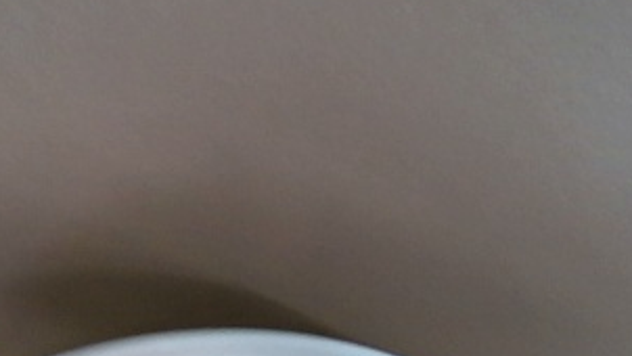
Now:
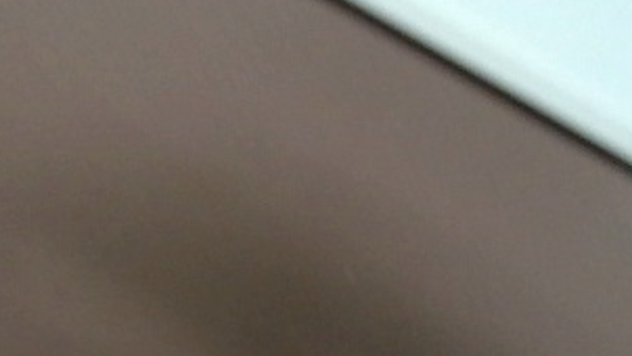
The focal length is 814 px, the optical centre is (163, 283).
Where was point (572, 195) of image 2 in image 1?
out of view
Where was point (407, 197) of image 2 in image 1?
out of view
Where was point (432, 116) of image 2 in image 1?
out of view
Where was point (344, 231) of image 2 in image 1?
out of view
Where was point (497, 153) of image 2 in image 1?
out of view
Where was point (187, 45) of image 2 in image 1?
out of view
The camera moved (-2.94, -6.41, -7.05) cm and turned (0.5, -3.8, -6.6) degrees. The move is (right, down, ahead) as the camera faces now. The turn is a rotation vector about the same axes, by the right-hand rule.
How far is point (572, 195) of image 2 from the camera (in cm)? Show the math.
Match in image 1: out of view, so can't triangulate
Depth ≈ 24.1 cm
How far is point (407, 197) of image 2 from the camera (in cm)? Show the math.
Match in image 1: out of view, so can't triangulate
Depth ≈ 24.4 cm
